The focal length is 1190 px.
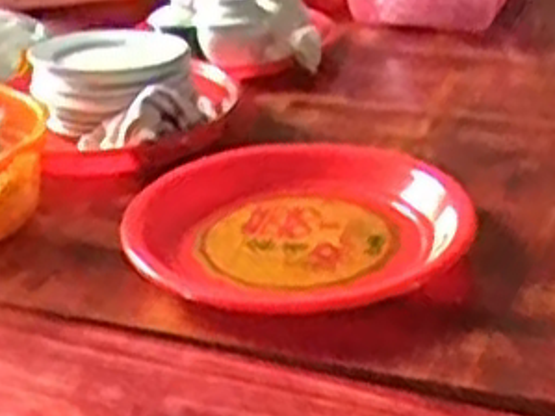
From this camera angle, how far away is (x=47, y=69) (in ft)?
3.590

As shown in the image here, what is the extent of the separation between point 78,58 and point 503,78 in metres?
0.409

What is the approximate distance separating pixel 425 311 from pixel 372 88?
21.31 inches

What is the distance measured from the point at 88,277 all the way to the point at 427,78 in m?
0.484

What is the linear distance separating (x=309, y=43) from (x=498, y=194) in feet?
0.921

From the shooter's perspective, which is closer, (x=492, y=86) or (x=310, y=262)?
(x=310, y=262)

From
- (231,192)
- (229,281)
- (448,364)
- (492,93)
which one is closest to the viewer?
(448,364)

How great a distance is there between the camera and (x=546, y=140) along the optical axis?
1.036 metres

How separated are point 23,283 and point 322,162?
0.258 m

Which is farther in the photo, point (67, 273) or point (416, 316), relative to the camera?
point (67, 273)

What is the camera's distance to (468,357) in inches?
29.68

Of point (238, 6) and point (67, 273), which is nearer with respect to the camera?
point (67, 273)

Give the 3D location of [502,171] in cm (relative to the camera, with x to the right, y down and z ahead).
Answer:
(18.8, -3.0, 99.1)

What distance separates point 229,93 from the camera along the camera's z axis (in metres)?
1.135

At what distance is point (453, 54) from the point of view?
1.220 metres

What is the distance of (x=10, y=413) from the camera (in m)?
0.735

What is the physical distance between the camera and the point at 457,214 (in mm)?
887

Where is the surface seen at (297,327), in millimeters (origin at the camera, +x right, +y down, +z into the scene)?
(14, 81, 803)

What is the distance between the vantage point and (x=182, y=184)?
92.0 centimetres

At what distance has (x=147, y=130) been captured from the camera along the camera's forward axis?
1029 millimetres

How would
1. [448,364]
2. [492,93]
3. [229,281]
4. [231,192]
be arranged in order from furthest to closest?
1. [492,93]
2. [231,192]
3. [229,281]
4. [448,364]

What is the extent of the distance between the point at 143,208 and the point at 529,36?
640 millimetres

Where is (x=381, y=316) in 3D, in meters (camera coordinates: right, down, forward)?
(0.070, 0.073, 0.793)
